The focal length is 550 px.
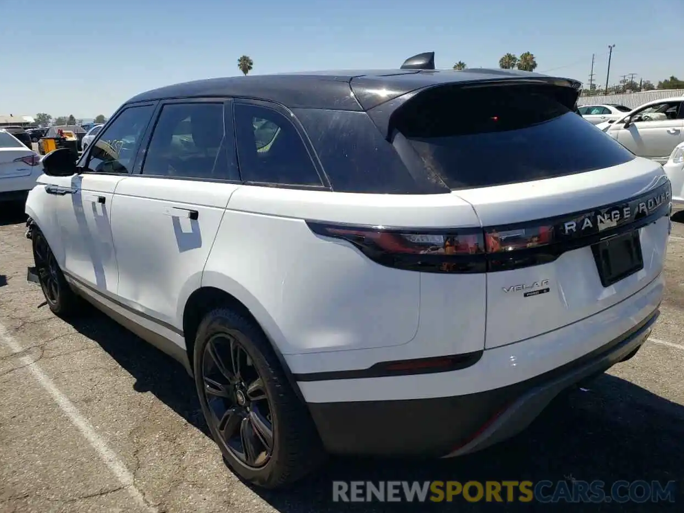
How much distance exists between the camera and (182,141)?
118 inches

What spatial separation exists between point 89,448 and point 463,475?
6.24ft

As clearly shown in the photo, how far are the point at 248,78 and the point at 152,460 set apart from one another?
1963mm

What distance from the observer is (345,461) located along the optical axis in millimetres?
2697

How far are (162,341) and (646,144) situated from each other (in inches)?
411

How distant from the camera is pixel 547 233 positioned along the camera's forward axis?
1819 mm

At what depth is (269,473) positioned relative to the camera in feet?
7.64

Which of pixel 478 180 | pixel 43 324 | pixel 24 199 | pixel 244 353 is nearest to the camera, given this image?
pixel 478 180

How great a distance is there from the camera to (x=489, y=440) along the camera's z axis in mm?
1954

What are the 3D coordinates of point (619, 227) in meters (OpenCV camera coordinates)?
(1.04, -0.11, 2.08)

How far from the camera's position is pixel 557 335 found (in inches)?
76.2

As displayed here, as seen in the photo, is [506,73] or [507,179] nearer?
[507,179]

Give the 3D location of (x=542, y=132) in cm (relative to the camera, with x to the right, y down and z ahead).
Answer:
(83, -52, 230)

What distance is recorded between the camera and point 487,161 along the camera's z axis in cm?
202

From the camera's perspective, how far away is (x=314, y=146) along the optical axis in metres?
2.17

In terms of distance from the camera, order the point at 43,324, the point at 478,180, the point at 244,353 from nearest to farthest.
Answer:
the point at 478,180 < the point at 244,353 < the point at 43,324

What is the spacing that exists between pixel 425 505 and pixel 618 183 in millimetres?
1553

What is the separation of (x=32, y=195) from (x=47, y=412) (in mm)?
2116

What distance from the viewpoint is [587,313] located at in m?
2.02

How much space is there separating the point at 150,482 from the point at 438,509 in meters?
1.33

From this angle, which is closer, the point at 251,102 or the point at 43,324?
the point at 251,102

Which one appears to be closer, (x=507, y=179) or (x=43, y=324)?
(x=507, y=179)

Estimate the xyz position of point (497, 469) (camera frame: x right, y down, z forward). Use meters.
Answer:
(0.73, 1.00, 2.58)
